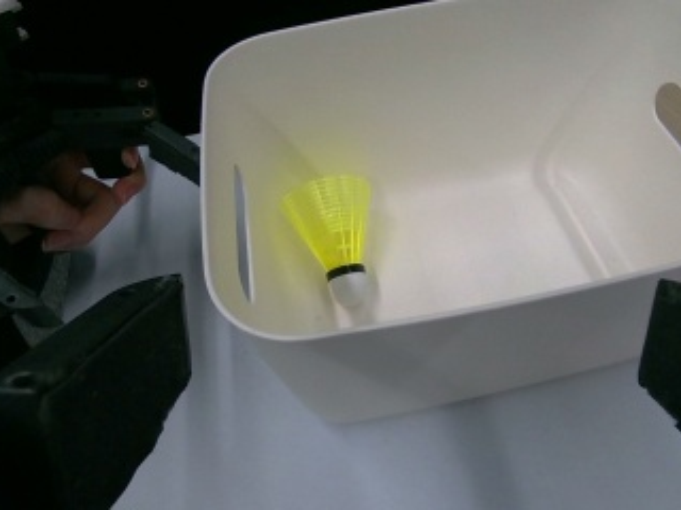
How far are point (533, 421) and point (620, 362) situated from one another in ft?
0.205

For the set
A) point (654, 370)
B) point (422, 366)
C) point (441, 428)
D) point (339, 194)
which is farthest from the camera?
point (339, 194)

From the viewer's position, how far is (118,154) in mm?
266

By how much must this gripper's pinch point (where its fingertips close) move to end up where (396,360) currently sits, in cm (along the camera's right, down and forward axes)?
(0.7, 3.5, 7.0)

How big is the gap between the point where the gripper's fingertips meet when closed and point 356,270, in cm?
19.3

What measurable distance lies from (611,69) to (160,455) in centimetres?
37.3

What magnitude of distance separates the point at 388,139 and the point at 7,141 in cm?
21.6

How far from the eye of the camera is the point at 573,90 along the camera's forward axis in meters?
0.311

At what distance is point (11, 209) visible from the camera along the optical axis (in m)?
0.245

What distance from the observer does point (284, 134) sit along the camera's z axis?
29.8 cm

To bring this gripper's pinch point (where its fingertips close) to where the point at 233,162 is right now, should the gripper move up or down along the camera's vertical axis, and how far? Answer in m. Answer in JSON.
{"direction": "up", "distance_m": 0.055}

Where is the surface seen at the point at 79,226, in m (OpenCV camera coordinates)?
(-0.155, -0.017, 0.285)

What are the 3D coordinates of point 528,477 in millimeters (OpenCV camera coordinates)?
(105, 124, 251)

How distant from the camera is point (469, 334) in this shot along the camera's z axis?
0.168 metres

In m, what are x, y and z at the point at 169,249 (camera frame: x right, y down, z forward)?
(-0.132, -0.004, 0.365)

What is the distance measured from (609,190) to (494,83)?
0.112 m

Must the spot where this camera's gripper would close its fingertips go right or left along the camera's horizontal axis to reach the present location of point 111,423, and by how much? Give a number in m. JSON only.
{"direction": "left", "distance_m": 0.047}

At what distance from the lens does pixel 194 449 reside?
281 mm

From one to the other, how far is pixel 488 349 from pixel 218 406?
0.183 m

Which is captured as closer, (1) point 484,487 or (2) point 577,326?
(2) point 577,326

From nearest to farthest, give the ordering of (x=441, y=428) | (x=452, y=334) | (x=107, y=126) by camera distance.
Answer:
(x=452, y=334)
(x=107, y=126)
(x=441, y=428)

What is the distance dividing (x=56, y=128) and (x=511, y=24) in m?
0.260

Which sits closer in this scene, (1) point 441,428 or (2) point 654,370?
(2) point 654,370

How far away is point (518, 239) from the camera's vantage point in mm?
330

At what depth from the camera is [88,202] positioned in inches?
11.64

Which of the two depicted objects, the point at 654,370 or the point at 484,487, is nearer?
the point at 654,370

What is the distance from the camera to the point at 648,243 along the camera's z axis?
0.945 ft
